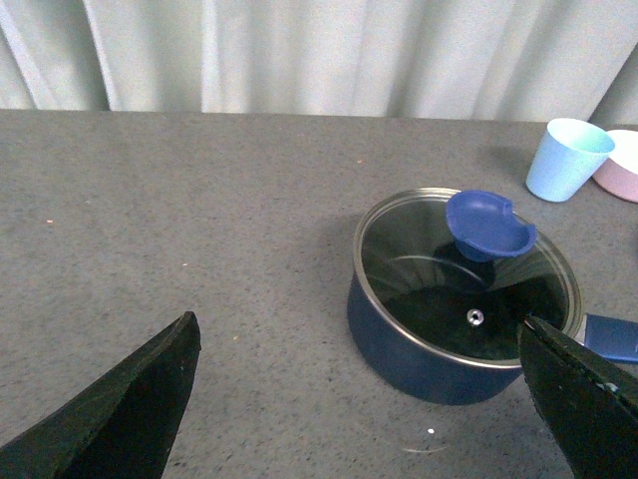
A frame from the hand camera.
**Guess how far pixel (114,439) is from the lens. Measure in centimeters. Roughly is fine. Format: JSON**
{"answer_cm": 7}

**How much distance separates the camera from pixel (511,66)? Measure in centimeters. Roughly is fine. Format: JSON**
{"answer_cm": 61}

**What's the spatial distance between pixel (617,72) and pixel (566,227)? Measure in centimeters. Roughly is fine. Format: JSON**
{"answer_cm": 34}

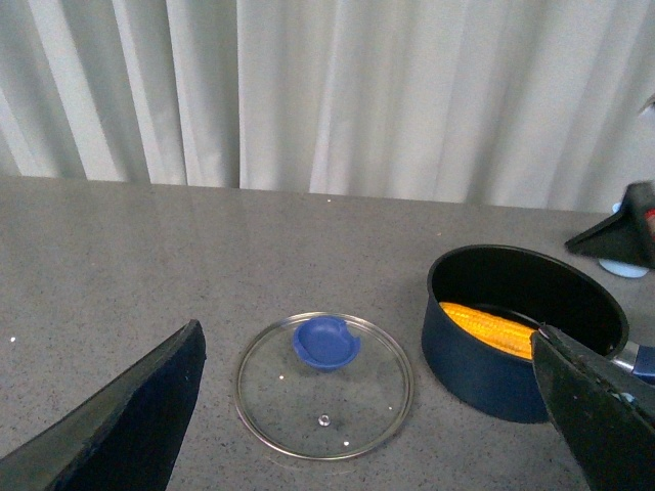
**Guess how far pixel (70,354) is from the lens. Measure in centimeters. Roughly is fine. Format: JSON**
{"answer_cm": 41}

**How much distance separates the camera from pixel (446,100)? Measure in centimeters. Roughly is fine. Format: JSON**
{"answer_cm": 63}

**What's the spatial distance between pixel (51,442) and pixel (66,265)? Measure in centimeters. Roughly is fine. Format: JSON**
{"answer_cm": 57}

